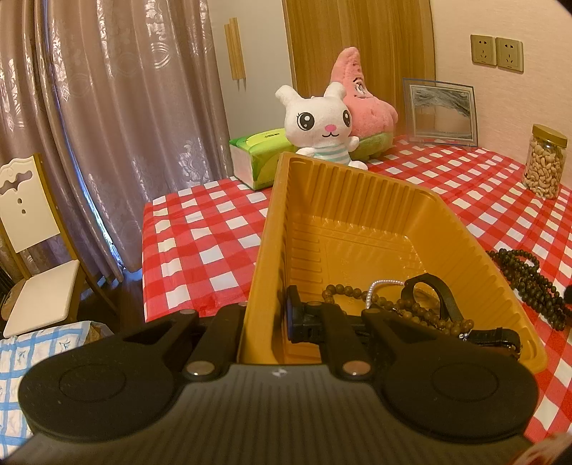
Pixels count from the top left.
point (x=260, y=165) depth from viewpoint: 17.4 inches
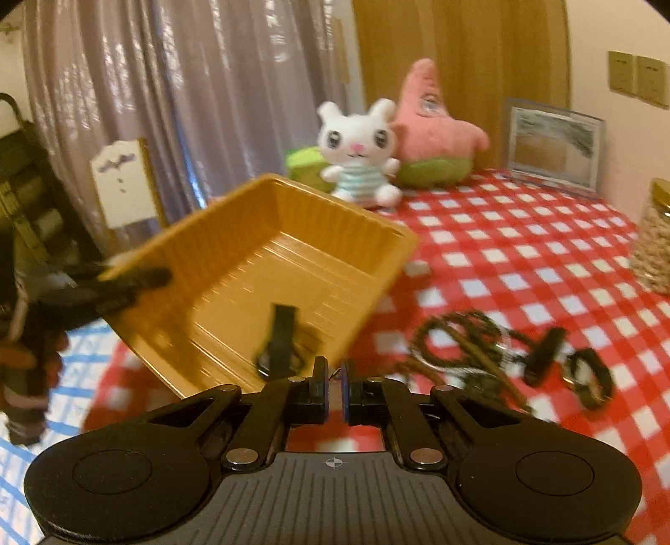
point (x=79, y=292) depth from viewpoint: 6.6 inches
